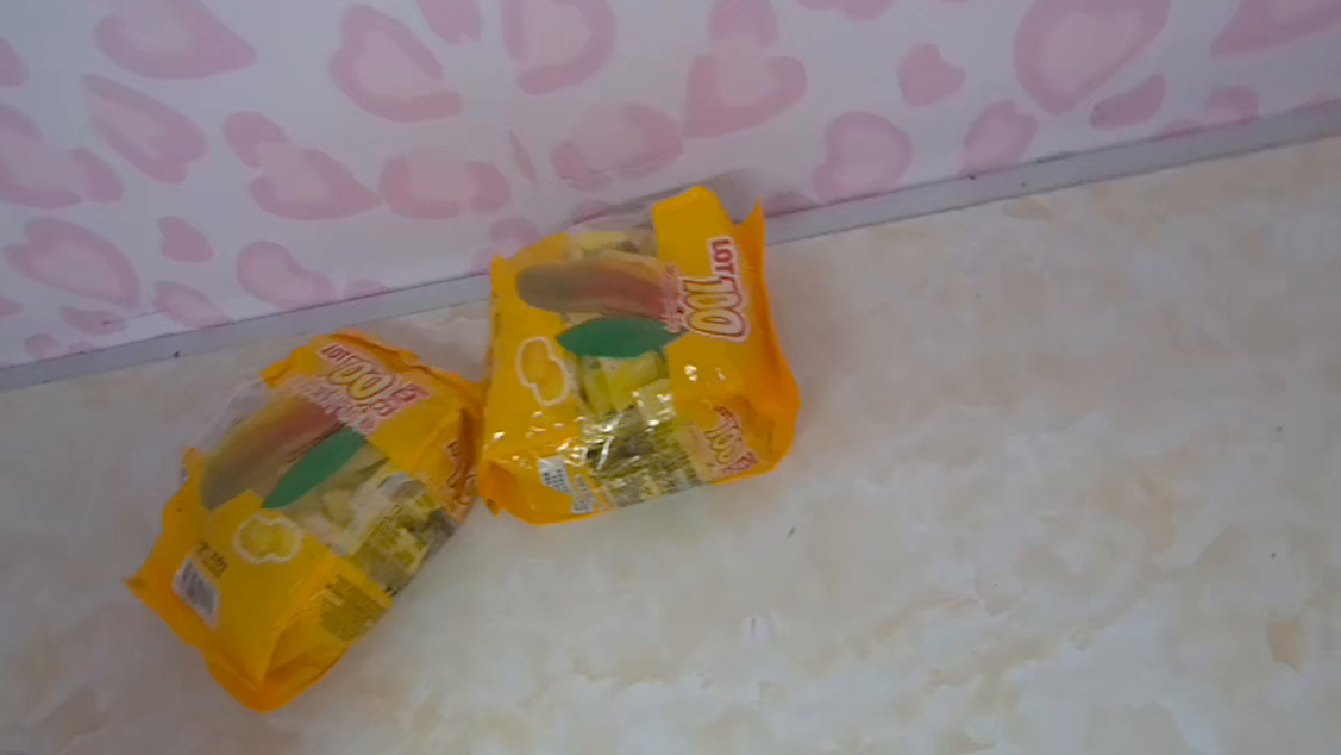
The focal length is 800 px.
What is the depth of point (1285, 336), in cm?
38.2
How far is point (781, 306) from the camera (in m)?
0.45
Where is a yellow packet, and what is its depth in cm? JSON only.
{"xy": [330, 475], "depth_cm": 39.1}
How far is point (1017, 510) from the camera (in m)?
0.38
